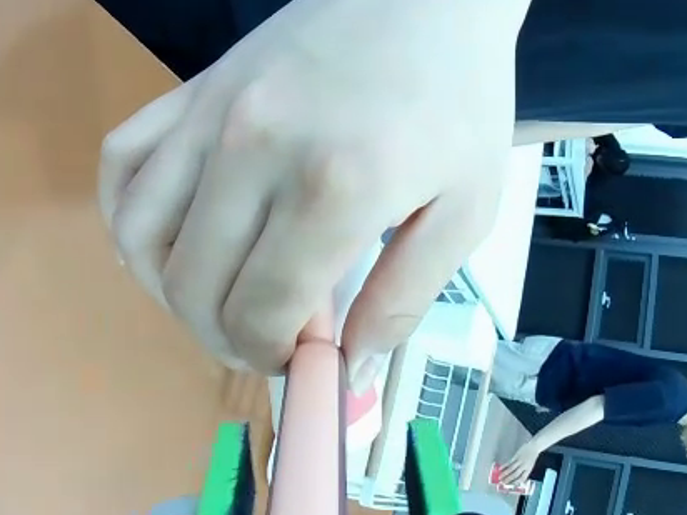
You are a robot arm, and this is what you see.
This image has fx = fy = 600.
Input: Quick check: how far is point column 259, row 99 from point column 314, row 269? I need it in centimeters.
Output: I'd say 5.4 centimeters.
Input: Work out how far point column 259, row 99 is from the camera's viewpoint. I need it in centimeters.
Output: Close to 17.9 centimeters.
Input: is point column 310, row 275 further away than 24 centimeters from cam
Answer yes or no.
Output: no
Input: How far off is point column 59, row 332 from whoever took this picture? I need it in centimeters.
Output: It's roughly 40.2 centimeters from the lens.
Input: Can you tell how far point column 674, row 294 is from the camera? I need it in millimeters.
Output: Somewhere near 4424 millimeters.
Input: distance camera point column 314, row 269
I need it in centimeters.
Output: The depth is 18.2 centimeters.
